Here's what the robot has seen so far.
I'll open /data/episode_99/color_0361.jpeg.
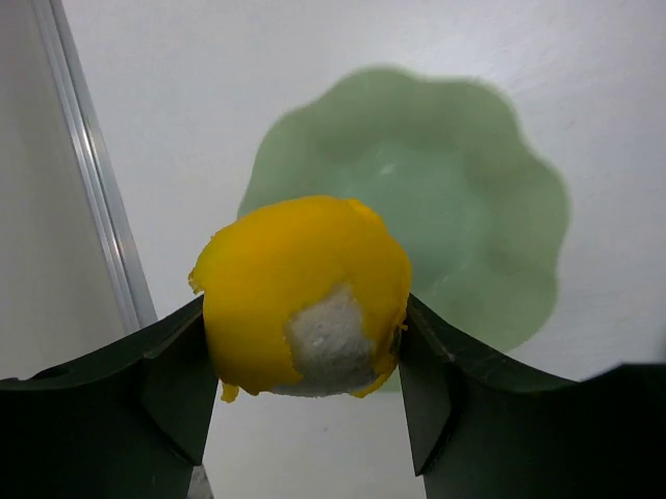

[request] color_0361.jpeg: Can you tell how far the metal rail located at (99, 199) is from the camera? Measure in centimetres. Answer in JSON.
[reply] {"answer_cm": 44.2}
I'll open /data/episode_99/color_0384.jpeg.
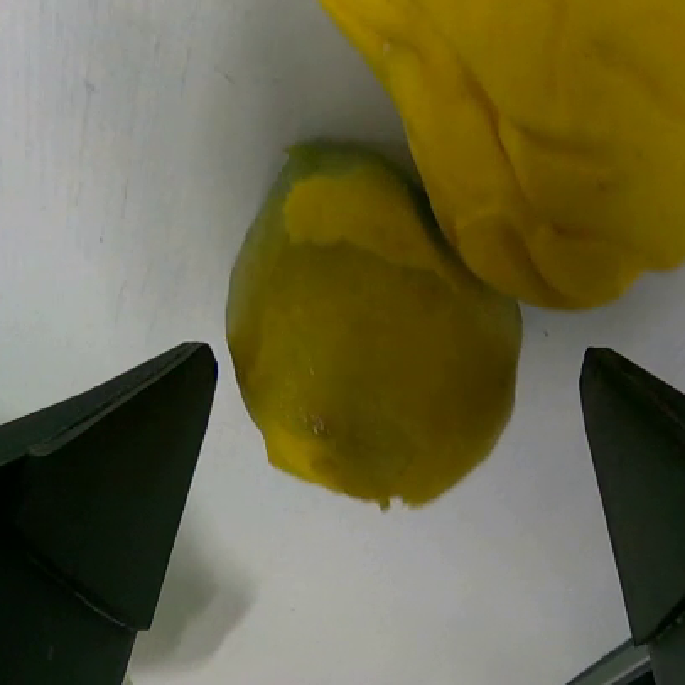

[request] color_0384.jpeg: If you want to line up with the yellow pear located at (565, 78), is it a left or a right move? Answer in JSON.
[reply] {"answer": "right"}
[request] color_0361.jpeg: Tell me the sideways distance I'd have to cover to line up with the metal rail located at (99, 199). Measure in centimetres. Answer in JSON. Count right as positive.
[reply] {"right_cm": -24.3}
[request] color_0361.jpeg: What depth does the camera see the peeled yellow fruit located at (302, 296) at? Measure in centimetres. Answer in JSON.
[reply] {"answer_cm": 10.6}
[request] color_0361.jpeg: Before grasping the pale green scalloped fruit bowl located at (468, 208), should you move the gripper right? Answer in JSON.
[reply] {"answer": true}
